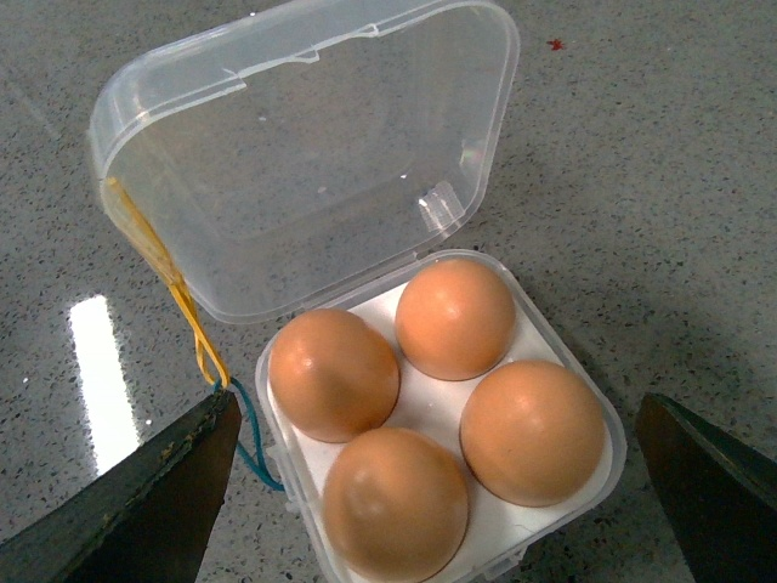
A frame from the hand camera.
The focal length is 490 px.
Q: Please give the horizontal and the vertical move that line up the jaws with the egg at (532, 431).
[1] right 30 mm, down 26 mm
[2] left 30 mm, up 26 mm
[3] left 30 mm, down 26 mm
[4] right 30 mm, up 26 mm
A: [1]
Q: how far forward must the claw go to be level with the egg at (532, 431)
A: 18 mm
